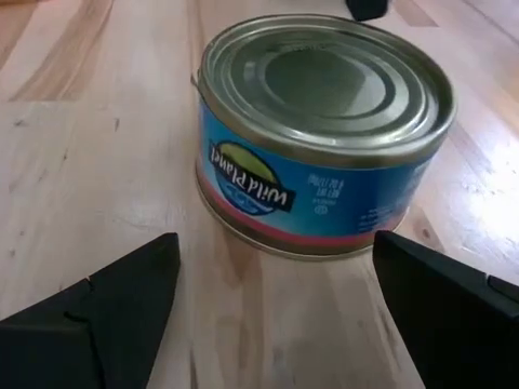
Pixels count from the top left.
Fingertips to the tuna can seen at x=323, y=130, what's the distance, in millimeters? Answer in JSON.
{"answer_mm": 39}

